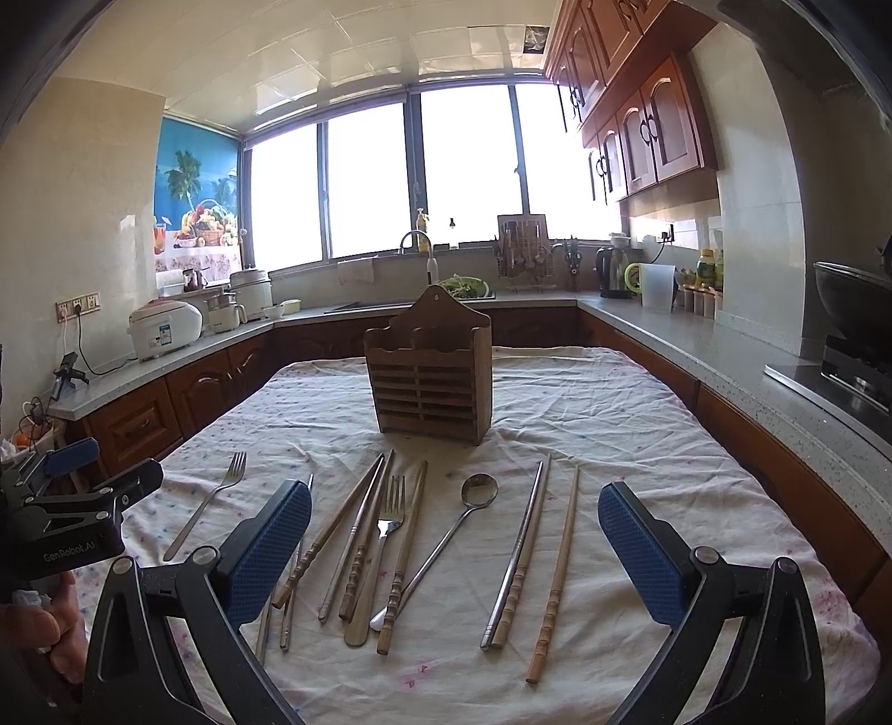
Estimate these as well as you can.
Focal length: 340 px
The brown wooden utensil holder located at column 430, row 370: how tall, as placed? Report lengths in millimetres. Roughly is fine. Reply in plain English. In this pose, the height of the brown wooden utensil holder located at column 430, row 370 is 157 mm.
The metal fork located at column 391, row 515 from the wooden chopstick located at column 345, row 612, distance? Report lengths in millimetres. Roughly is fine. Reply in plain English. The real-world distance between the metal fork located at column 391, row 515 and the wooden chopstick located at column 345, row 612 is approximately 114 mm.
